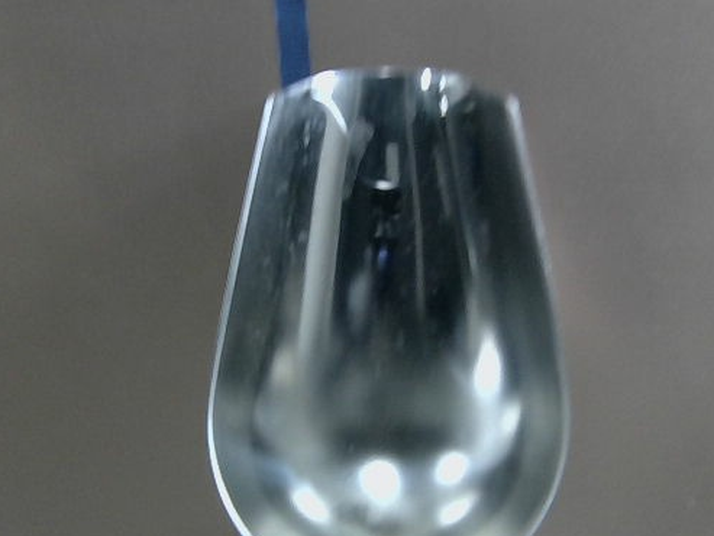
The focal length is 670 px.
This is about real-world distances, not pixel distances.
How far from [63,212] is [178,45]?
63 millimetres

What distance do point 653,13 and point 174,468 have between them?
0.671ft

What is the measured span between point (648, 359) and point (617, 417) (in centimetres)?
2.1

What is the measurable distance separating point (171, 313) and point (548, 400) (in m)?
0.123

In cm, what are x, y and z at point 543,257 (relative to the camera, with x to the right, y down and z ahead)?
(5.8, -0.3, 20.7)

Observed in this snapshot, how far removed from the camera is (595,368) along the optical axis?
211 mm

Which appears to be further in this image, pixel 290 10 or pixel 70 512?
pixel 70 512

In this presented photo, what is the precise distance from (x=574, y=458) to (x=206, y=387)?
121 mm

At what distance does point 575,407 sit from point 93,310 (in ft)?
0.516

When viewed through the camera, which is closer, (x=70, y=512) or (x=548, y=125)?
(x=548, y=125)

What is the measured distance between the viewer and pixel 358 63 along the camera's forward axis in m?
0.202

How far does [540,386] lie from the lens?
0.688 ft

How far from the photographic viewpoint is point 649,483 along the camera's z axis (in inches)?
8.49

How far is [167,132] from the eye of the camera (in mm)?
206

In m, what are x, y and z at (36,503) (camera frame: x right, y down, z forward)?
(-0.108, 0.079, 0.223)

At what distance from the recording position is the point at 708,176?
0.203 metres

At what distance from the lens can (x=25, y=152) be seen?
20.8 centimetres

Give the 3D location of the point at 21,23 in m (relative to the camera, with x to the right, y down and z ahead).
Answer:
(-0.101, -0.073, 0.203)

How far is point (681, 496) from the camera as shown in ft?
0.709

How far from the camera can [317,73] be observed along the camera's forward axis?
0.665 feet
